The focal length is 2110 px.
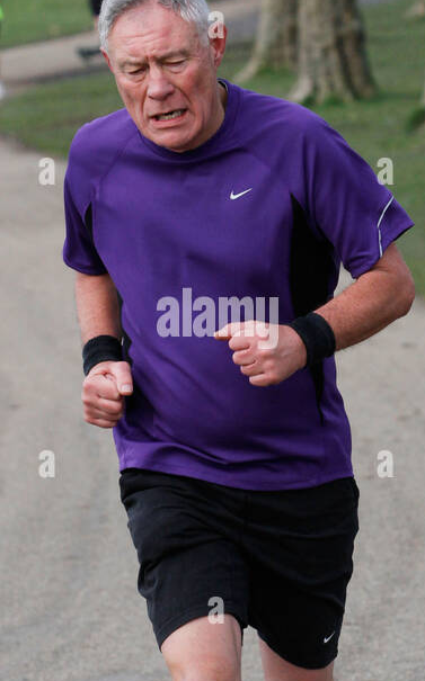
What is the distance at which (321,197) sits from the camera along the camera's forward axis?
4.40m

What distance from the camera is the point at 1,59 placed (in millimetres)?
34893

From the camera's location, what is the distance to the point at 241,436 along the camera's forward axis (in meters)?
4.47

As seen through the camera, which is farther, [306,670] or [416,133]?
[416,133]

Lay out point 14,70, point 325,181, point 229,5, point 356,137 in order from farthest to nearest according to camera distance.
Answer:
point 229,5 → point 14,70 → point 356,137 → point 325,181

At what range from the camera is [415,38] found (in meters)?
32.2

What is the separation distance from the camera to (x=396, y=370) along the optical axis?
12426mm

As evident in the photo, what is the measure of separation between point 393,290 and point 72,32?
34.1 m

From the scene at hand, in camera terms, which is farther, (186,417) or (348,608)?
(348,608)

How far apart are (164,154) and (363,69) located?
806 inches

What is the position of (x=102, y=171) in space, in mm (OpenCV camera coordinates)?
(-238, -365, 4561)

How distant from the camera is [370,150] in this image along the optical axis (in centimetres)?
2085

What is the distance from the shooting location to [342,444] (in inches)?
182

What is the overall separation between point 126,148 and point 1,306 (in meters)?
10.5

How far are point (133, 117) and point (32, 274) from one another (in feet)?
38.4

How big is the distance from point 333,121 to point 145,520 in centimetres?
1869

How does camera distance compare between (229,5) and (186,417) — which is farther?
(229,5)

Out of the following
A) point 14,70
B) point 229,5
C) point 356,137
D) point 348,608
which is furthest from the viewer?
point 229,5

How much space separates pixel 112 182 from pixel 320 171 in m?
0.46

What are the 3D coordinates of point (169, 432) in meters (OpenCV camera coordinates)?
(-0.09, 0.20, 4.54)

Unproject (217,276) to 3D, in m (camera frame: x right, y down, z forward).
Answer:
(0.01, -0.13, 4.41)

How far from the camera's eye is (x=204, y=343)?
14.5 ft

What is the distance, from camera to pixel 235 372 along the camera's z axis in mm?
4417
